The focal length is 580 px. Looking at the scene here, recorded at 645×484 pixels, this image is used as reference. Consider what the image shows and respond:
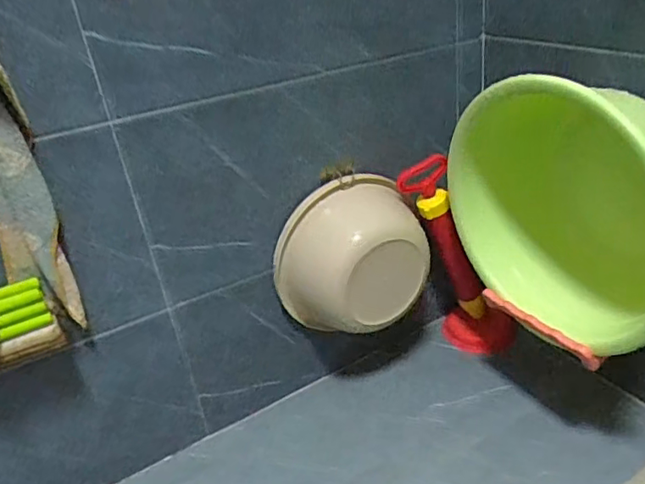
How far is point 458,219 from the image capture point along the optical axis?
942 mm

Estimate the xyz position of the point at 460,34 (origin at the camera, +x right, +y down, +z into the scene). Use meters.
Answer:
(0.242, -0.363, 1.004)

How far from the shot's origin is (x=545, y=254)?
0.908 meters

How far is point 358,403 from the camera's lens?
104.3 cm

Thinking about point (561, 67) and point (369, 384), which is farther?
point (369, 384)

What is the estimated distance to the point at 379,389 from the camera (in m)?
1.069

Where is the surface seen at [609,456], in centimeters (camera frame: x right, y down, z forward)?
(45.6, 34.1, 88.5)

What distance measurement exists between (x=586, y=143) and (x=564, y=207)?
0.366 ft

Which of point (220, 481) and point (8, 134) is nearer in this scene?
point (8, 134)

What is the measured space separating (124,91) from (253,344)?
47.5 centimetres

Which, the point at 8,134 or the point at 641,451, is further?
the point at 641,451

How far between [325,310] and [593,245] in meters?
0.451

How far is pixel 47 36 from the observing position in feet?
2.340

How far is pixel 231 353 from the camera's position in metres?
1.009

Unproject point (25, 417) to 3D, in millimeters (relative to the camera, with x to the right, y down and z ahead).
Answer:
(-440, 261, 877)

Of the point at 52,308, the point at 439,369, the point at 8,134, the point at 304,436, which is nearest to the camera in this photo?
the point at 8,134

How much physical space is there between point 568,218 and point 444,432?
414 millimetres

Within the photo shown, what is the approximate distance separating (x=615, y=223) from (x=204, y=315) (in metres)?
0.662

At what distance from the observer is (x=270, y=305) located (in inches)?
39.25

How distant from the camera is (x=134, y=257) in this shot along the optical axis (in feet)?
2.799

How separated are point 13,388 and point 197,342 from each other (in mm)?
265

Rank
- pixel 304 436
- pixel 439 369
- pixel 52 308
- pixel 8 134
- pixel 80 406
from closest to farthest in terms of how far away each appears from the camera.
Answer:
1. pixel 8 134
2. pixel 52 308
3. pixel 80 406
4. pixel 304 436
5. pixel 439 369

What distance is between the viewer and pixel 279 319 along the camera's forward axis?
3.323 feet
